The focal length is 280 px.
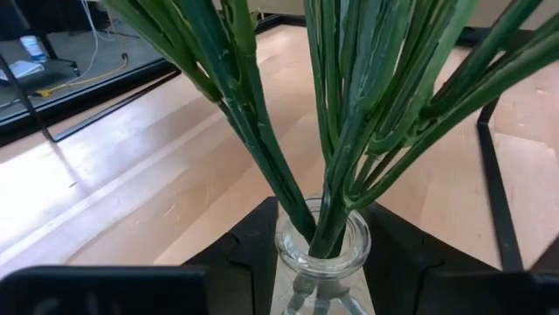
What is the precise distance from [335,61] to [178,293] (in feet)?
0.200

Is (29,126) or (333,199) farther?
(29,126)

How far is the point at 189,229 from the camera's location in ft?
0.659

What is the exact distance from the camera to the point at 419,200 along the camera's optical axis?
0.714ft

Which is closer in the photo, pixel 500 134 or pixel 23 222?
pixel 23 222

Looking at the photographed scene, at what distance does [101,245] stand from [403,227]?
0.198 m

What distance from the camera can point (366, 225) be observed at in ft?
0.284

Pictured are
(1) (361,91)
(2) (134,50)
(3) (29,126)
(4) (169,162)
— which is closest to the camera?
(1) (361,91)

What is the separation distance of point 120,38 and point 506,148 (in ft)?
14.884

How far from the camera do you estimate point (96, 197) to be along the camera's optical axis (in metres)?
0.228

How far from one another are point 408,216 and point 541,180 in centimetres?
12.9

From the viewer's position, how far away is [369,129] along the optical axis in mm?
70

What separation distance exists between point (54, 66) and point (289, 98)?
3.376 metres

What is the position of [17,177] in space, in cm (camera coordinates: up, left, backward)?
(-1.5, 23.5, -24.8)

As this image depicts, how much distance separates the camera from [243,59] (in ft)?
0.214

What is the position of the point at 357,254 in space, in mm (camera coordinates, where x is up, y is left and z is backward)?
(-31, -25, -93)

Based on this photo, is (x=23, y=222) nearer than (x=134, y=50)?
Yes

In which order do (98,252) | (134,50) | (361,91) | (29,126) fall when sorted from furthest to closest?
1. (134,50)
2. (29,126)
3. (98,252)
4. (361,91)

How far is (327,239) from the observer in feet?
0.290

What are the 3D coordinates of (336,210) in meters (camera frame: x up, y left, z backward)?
(-0.015, -0.016, -0.083)

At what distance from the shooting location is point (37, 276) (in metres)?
0.036

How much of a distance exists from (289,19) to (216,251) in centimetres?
71.2

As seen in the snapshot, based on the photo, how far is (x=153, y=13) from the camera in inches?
2.40
